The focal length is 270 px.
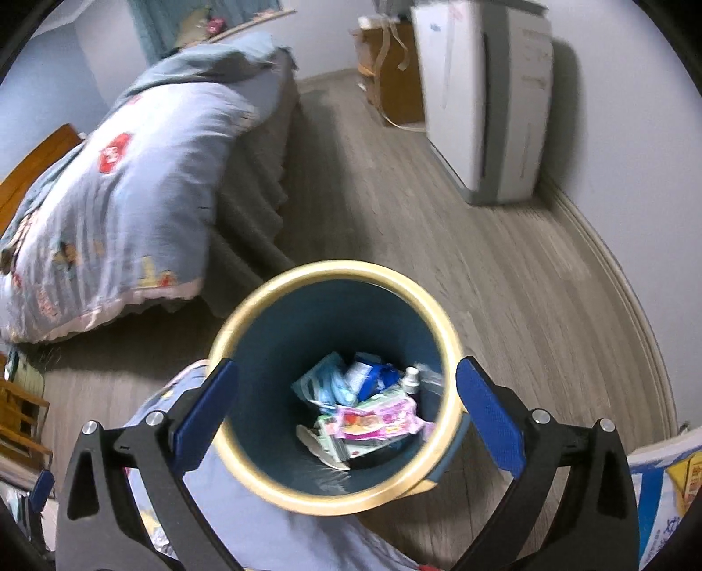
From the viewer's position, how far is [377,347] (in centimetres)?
42.0

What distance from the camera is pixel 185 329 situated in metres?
0.64

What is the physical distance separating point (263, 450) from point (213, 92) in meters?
0.50

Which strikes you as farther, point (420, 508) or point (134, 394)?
point (134, 394)

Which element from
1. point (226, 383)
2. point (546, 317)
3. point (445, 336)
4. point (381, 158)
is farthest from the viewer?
point (381, 158)

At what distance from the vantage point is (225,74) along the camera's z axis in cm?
35.9

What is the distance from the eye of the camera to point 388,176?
0.84 metres

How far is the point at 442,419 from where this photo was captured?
0.19 metres

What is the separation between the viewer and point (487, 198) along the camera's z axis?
66.5 centimetres

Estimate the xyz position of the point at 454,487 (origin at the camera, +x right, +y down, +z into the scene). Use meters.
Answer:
(0.182, 0.339, 0.338)

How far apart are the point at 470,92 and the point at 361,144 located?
640mm

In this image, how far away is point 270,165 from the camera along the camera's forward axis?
64.5 centimetres

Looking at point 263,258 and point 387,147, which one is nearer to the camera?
point 263,258

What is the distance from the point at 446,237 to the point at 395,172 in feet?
1.14

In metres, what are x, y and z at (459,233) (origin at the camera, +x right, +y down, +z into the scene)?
(0.288, -0.141, 0.645)

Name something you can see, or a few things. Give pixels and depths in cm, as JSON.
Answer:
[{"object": "bin", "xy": [443, 330], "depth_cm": 23.6}]

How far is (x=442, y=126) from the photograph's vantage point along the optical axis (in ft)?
2.27

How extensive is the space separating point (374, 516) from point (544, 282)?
60.7cm
